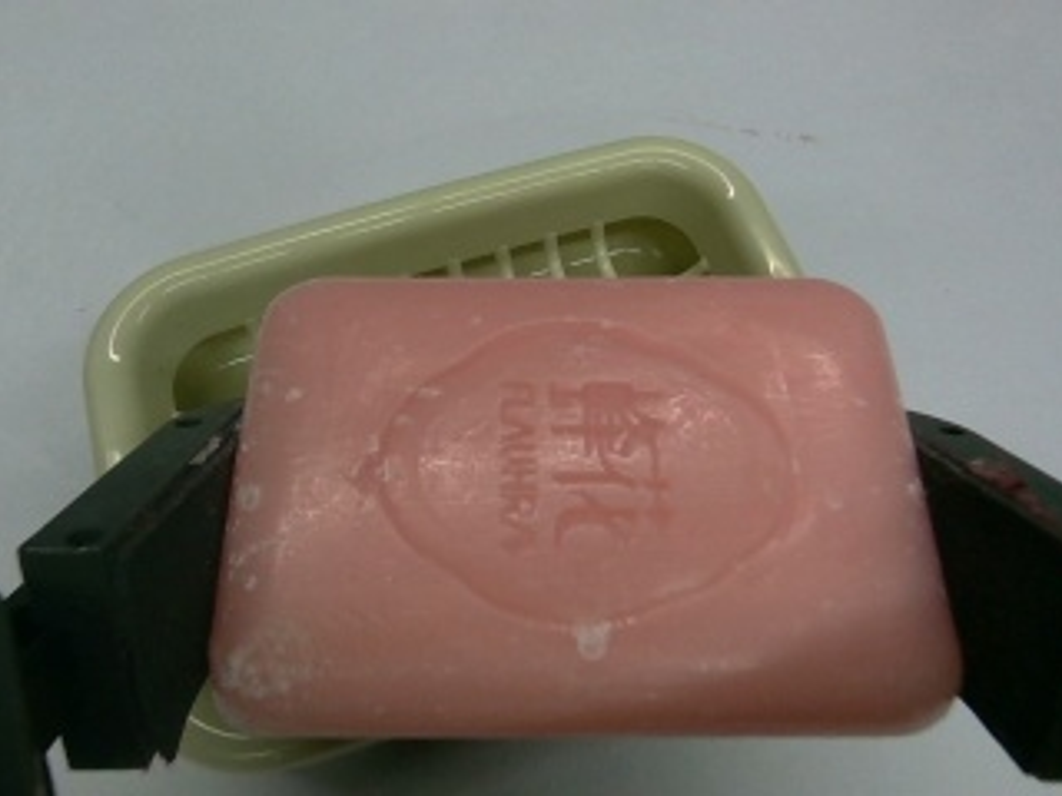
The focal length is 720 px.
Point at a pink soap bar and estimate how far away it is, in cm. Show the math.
Position in the image: (579, 529)
Edges: (233, 507), (924, 507)
Size in the image = 924 - 233 = 691 px
True size ≈ 7.2 cm
Distance = focal length * true size / size in the image = 720 * 7.2 / 691 = 7.5 cm
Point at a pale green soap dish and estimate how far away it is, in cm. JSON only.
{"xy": [632, 207], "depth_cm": 13.9}
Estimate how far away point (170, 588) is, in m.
0.069
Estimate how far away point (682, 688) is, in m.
0.066
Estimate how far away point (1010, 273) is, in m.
0.163
